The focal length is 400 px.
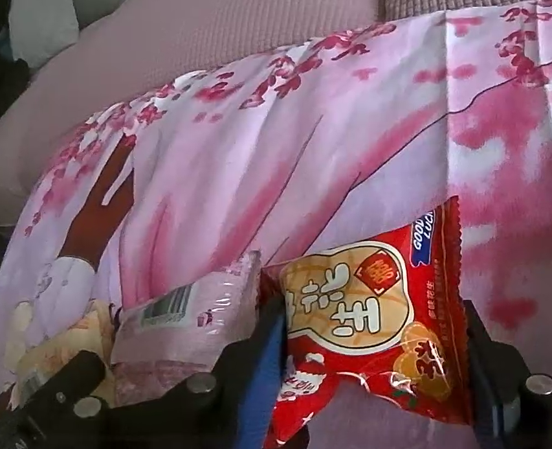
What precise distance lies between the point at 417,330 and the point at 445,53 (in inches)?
6.26

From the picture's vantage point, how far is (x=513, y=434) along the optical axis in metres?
0.058

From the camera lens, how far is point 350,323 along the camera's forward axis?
0.329 ft

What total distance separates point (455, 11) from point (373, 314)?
205 millimetres

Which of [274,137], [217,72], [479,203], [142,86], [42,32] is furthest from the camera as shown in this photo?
[42,32]

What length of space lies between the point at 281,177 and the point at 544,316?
13.8 centimetres

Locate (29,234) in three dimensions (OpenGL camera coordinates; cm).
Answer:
(-26.1, -1.3, -35.9)

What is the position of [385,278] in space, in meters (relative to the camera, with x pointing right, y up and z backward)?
(0.029, -0.015, -0.103)

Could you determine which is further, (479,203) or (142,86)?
(142,86)

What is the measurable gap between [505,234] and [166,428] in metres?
0.126

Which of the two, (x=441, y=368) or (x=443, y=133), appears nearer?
(x=441, y=368)

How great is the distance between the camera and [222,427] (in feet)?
0.236

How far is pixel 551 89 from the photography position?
0.140 metres

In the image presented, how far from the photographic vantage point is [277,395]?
0.322ft

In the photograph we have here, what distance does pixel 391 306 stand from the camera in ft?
0.325

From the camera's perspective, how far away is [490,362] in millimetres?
76

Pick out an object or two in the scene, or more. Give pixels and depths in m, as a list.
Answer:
- red snack bag [378, 322]: 0.098 m

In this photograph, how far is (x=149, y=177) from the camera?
10.47 inches
